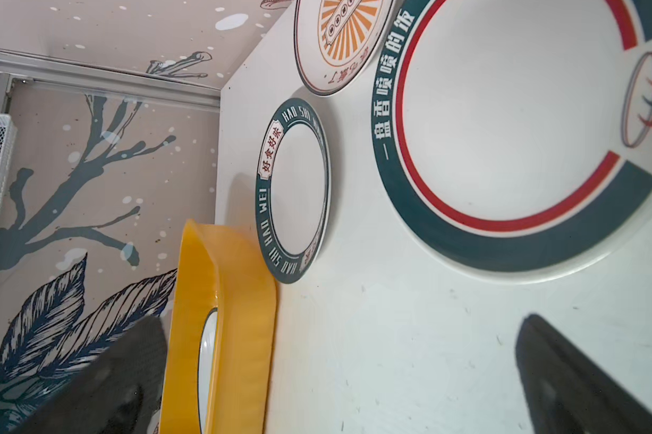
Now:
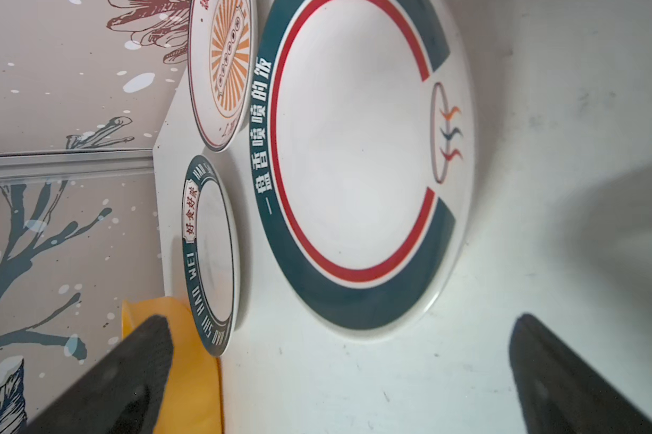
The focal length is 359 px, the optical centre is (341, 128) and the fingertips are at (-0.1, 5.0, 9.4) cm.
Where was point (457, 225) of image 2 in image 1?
out of view
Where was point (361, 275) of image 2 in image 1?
[495, 225]
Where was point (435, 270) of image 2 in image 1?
[617, 226]
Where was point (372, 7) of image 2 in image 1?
out of view
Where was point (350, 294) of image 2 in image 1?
[478, 241]
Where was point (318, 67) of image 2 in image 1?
[475, 25]
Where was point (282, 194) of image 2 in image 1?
[402, 143]
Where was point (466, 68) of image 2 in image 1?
out of view
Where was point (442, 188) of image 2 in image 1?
[635, 152]
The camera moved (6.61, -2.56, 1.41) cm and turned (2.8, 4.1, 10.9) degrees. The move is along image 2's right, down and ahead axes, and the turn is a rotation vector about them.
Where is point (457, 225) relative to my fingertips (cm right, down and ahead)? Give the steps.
Same point in image 1: out of view, so can't triangulate
Depth ≈ 11.8 cm
Right of the camera ≈ 3.8 cm
Down from the camera ≈ 3.0 cm
From the fingertips = (right, down, depth) − fingertips = (3.8, 3.0, 11.8) − (-0.1, 5.0, 9.4) = (3.9, -2.0, 2.4) cm
Between the fingers? no
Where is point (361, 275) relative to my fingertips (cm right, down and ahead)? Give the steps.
Same point in image 1: (495, 225)
Lens distortion: small
With the camera's turn undone = (495, 225) rotated by (-2.8, -4.1, -10.9) degrees = (484, 213)
Parallax in x = 484 − 361 = 123 px
Pixels from centre = 484 − 341 = 143 px
Depth = (focal length × move right − pixels from centre × move ahead) / parallax = (359 × 6.61 − 143 × 1.41) / 123 = (2372.99 − 201.63) / 123 = 2171.36 / 123 = 17.7 cm
Right of the camera ≈ 1.0 cm
Down from the camera ≈ 6.8 cm
From the fingertips = (right, down, depth) − fingertips = (1.0, 6.8, 17.7) − (-0.1, 5.0, 9.4) = (1.1, 1.8, 8.3) cm
Between the fingers? no
